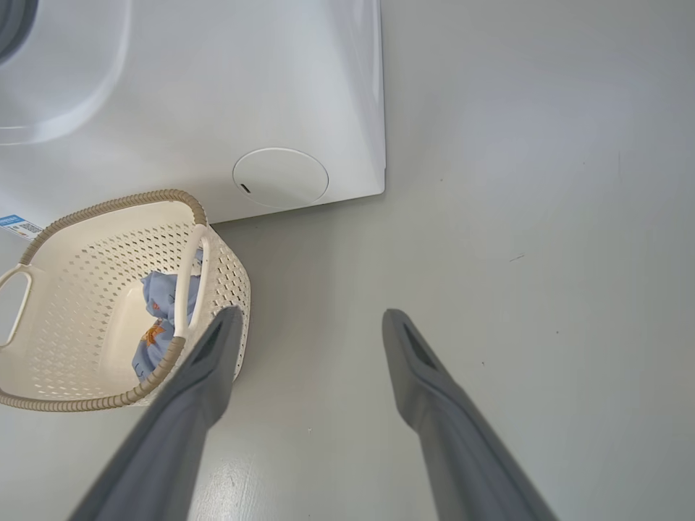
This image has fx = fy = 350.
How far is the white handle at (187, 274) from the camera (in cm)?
31.0
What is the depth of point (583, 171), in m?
0.354
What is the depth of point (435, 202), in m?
0.403
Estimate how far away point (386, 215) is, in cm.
42.0
